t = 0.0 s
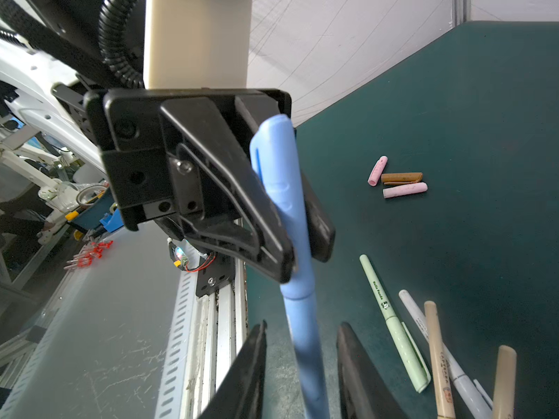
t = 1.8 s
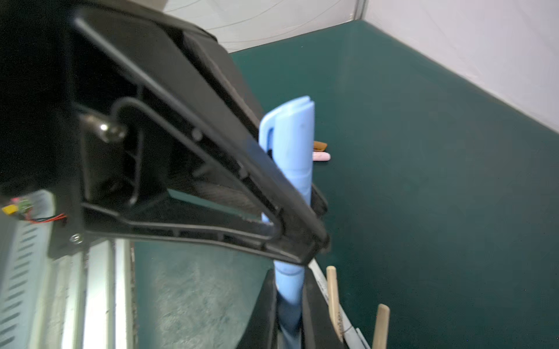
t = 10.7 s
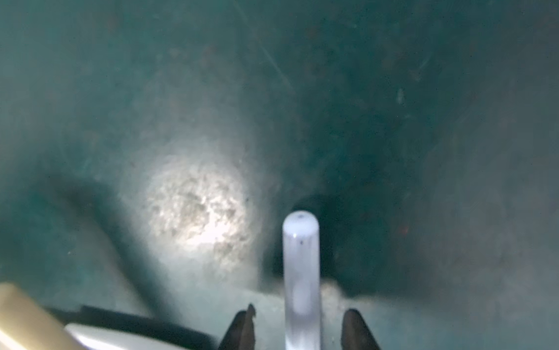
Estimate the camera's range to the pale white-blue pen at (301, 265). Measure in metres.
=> 0.10 meters
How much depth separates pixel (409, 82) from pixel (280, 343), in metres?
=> 0.03 meters
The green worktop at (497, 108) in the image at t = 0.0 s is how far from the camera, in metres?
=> 0.34 meters
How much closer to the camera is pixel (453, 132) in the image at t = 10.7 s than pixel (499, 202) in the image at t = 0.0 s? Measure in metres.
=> 0.17 meters
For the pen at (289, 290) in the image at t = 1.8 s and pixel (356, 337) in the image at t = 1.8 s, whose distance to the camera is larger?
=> pixel (356, 337) in the image at t = 1.8 s
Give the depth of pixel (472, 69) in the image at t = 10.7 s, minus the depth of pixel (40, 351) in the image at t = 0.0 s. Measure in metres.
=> -0.47 meters
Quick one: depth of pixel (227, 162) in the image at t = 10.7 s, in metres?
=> 0.10 meters
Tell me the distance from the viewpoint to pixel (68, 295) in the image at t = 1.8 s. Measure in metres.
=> 0.22 meters
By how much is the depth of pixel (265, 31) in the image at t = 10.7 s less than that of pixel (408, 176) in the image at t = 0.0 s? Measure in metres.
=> 0.25 meters
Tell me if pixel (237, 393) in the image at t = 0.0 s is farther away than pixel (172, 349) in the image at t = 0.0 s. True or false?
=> false
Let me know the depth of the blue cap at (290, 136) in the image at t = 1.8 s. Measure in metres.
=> 0.06 meters
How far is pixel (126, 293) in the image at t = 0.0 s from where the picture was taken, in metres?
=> 0.53 meters
